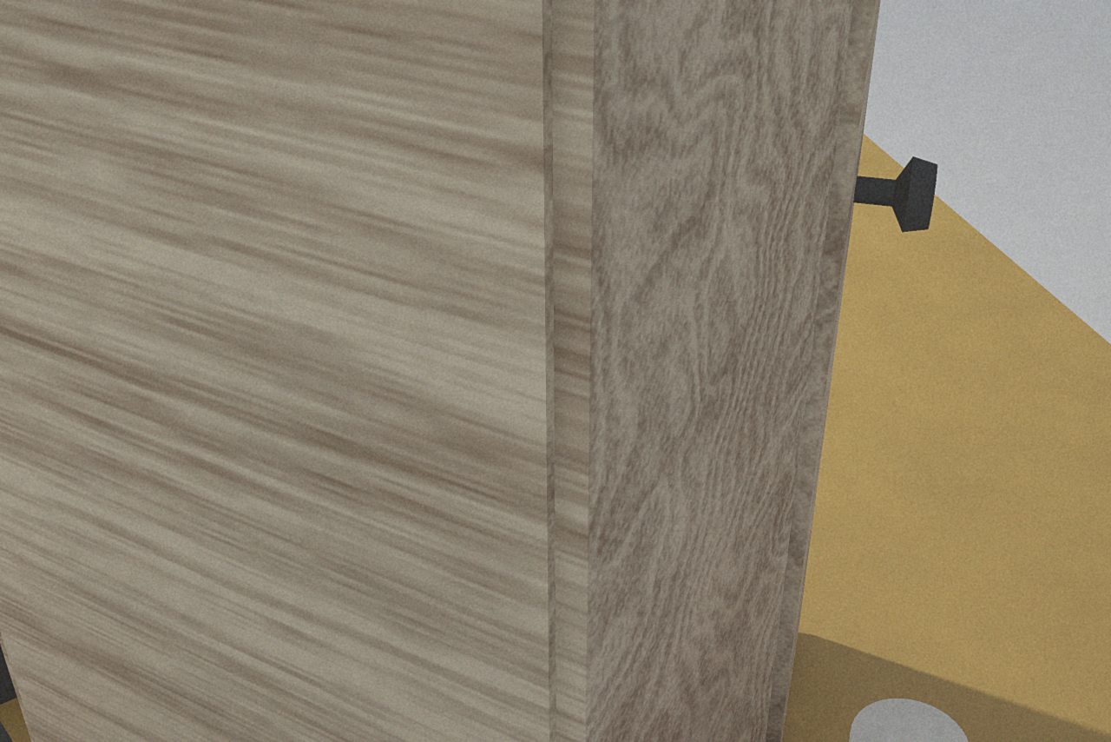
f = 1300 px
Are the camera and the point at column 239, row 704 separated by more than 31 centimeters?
Yep

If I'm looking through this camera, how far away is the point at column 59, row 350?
35.9 centimeters

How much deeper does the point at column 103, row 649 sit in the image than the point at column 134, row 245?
11.0 centimeters

